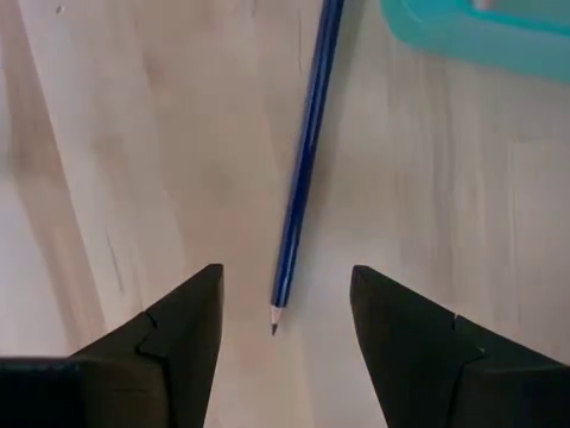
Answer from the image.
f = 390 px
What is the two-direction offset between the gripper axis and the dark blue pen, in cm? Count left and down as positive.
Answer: [-1.5, -7.3]
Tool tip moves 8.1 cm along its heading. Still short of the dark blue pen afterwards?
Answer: No.
